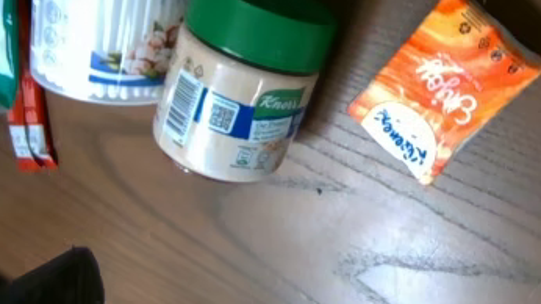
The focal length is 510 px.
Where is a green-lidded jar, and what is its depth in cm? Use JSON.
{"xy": [254, 38], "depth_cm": 20.4}
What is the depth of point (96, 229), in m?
0.352
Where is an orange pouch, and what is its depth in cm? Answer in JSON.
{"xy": [460, 68], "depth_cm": 20.6}
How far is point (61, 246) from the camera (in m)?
0.368
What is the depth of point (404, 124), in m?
0.220
